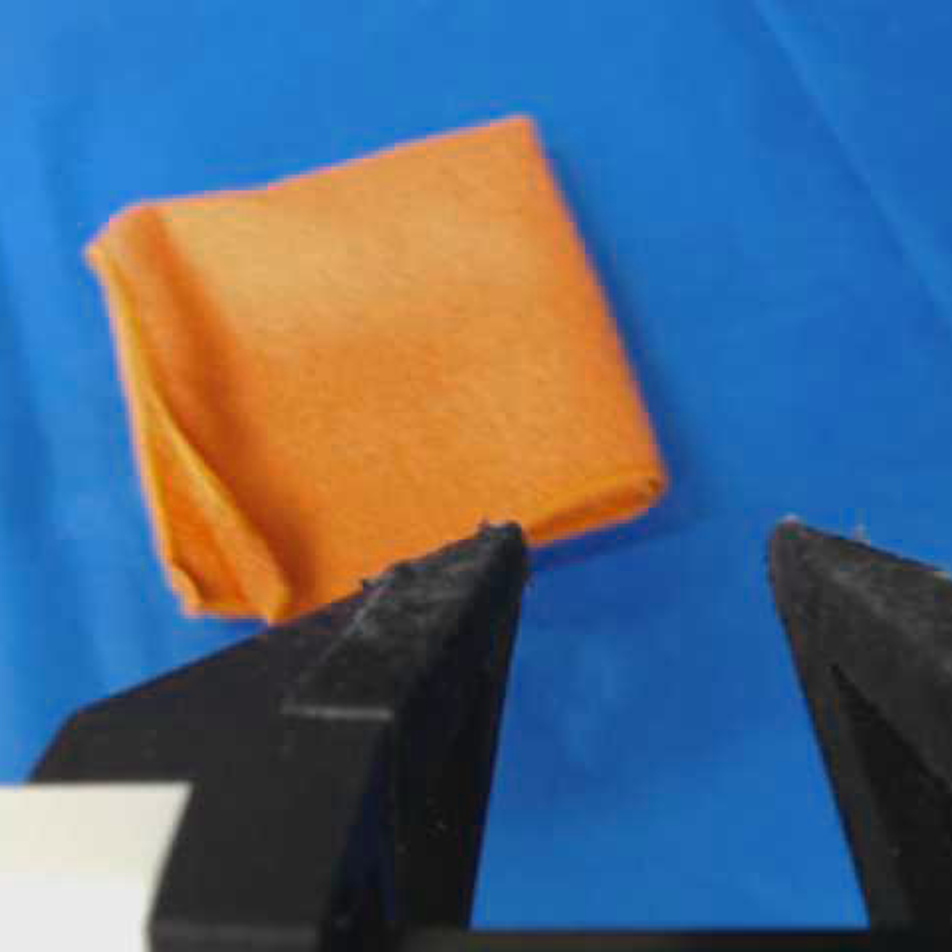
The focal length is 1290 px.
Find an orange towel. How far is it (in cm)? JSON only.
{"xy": [371, 356], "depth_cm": 36.8}
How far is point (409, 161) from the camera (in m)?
0.397
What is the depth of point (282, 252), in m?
0.384
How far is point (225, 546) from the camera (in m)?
0.340
